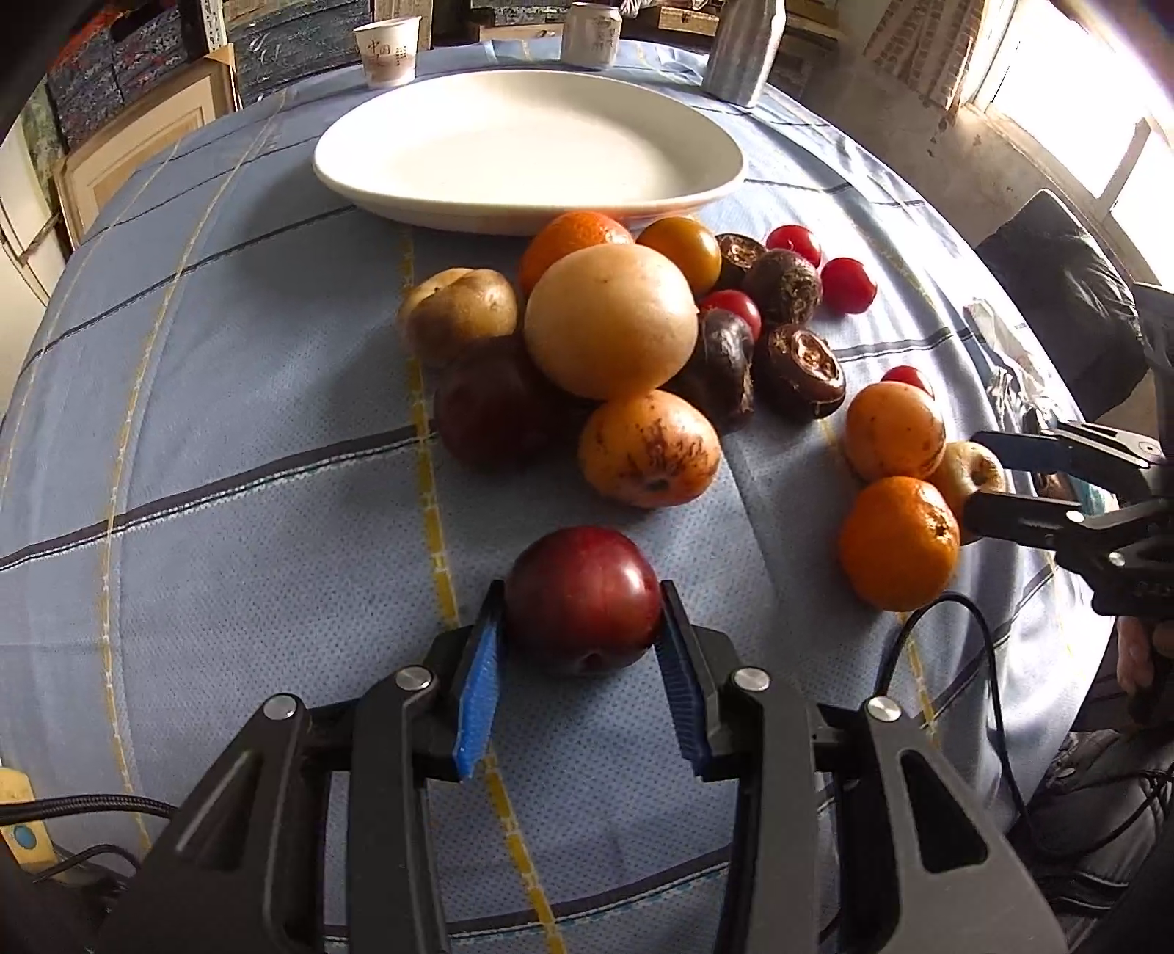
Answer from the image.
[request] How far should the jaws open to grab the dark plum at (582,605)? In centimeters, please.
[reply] 3.8cm.
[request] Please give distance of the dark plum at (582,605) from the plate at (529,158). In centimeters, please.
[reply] 25.7cm.
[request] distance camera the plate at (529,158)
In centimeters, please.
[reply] 22.0cm.
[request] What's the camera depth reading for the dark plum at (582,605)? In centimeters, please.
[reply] 9.6cm.
